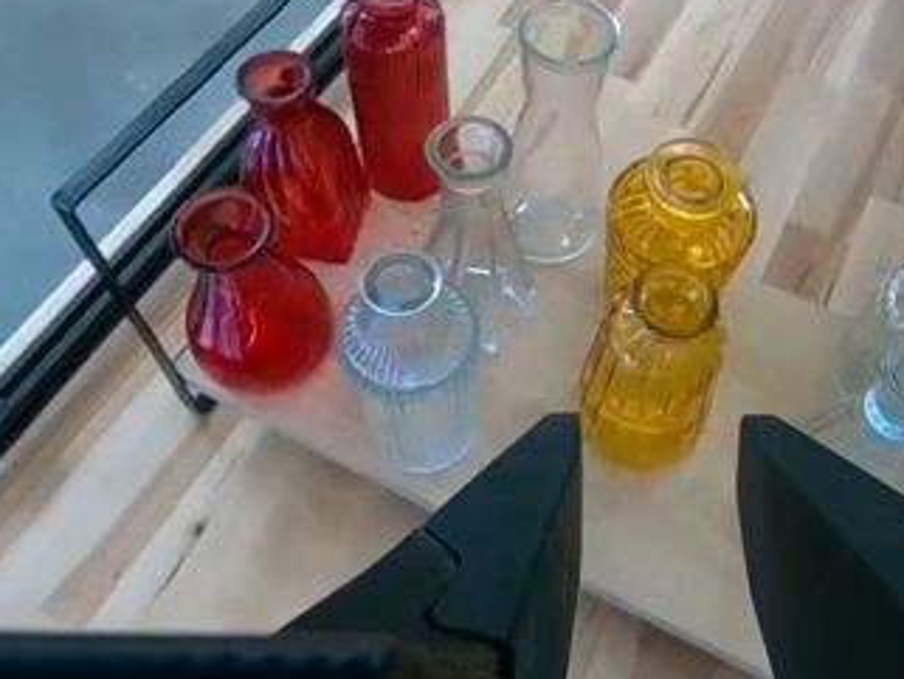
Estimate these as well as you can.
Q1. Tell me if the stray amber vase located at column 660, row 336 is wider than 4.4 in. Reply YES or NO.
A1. NO

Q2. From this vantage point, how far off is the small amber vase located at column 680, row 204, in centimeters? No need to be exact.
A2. I'd say 41 cm.

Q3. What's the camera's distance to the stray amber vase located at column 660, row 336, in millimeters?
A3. Close to 370 mm.

